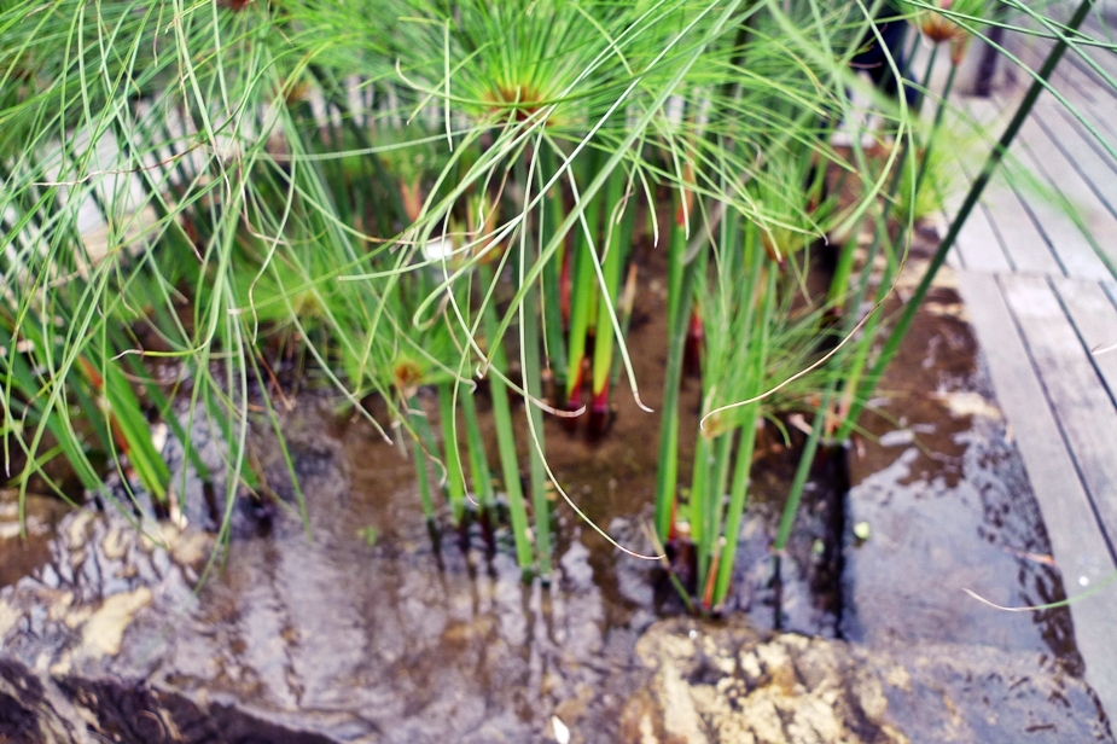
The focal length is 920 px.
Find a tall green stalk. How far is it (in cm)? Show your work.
Pixel: (506, 437)
Edge pixels: (482, 266), (525, 575)
Apparent size = √((525 - 482)² + (575 - 266)²) = 312 px
Physical size ≈ 39.5 cm
Depth = focal length × physical size / apparent size = 920 × 39.5 / 312 = 116.5 cm
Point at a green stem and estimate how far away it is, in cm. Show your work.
Pixel: (537, 426)
Edge pixels: (528, 291), (545, 581)
Apparent size = √((545 - 528)² + (581 - 291)²) = 290 px
Physical size ≈ 34.6 cm
Depth = focal length × physical size / apparent size = 920 × 34.6 / 290 = 109.8 cm
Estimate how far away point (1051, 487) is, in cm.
130.3
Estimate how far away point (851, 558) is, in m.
1.24
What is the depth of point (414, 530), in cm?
134.6
